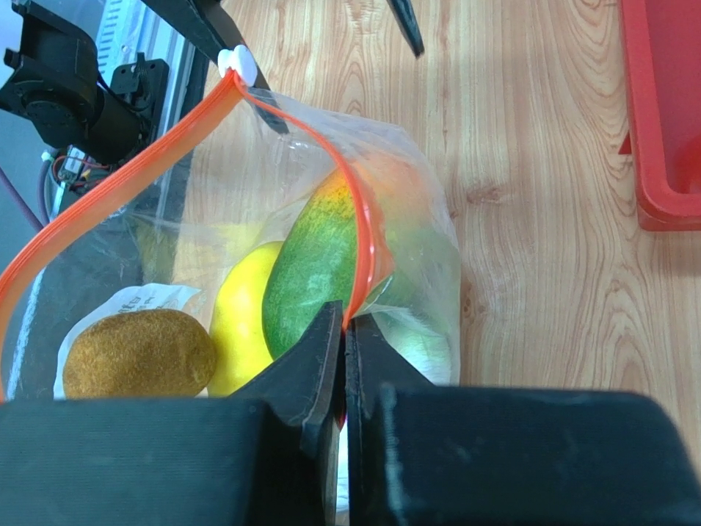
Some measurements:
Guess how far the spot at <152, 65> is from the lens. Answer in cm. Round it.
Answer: Roughly 51 cm.
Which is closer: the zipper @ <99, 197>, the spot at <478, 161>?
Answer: The zipper @ <99, 197>.
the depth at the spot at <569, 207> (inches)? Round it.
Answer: Roughly 14 in.
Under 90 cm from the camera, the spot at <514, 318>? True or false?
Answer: True.
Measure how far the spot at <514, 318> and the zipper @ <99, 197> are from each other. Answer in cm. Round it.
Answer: Roughly 28 cm.
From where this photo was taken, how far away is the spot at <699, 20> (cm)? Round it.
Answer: Roughly 36 cm.
